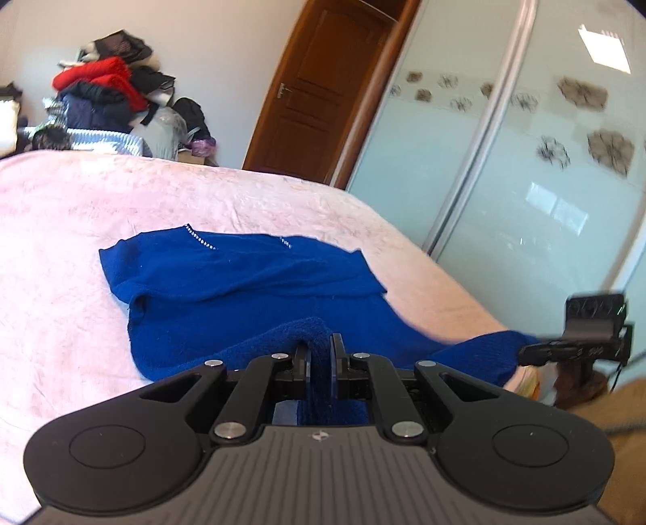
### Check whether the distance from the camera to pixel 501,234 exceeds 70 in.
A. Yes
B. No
B

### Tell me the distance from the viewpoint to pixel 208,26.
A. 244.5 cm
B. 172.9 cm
B

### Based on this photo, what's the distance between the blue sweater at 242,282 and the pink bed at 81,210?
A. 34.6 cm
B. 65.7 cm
A

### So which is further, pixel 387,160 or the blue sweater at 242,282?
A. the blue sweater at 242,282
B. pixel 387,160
B

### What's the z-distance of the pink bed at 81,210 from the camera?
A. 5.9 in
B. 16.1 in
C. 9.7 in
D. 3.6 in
B

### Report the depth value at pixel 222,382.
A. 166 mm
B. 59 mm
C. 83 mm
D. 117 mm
C

